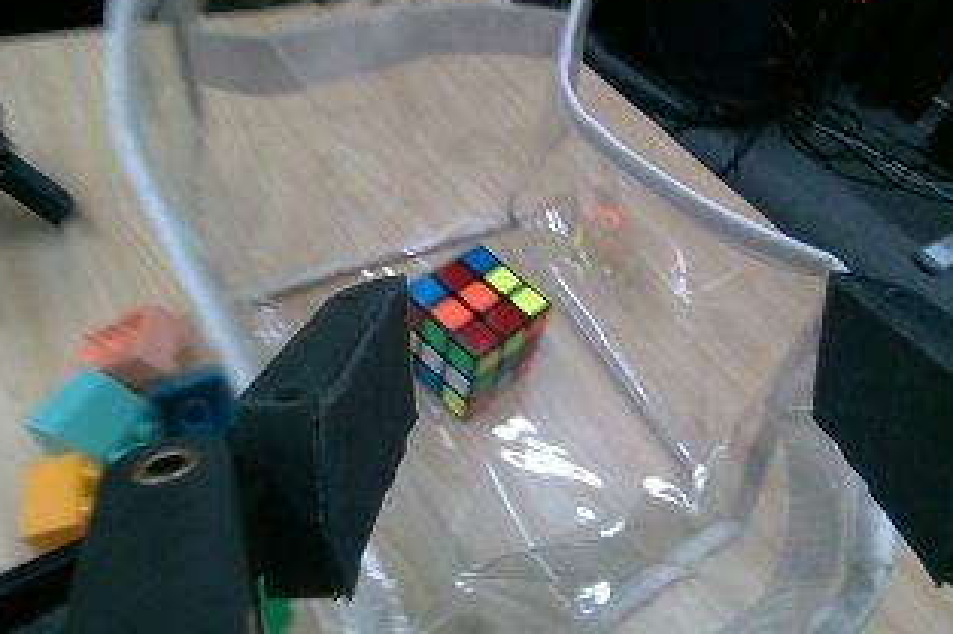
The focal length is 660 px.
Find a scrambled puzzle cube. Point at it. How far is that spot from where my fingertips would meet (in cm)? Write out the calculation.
Where the fingertips would meet: at (612, 309), depth ≈ 11.2 cm
Scrambled puzzle cube: at (478, 310), depth ≈ 32.5 cm
Ahead = object depth - fingertip depth = 32.5 - 11.2 = 21.3 cm
Right of the fingertips ≈ -4.9 cm
Down from the fingertips ≈ 1.3 cm
Total distance = √(ahead² + right² + down²) = √(21.3² + (-4.9)² + 1.3²) = 21.9 cm
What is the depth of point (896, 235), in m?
1.680
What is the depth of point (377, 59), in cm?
29.2
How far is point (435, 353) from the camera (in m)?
0.329
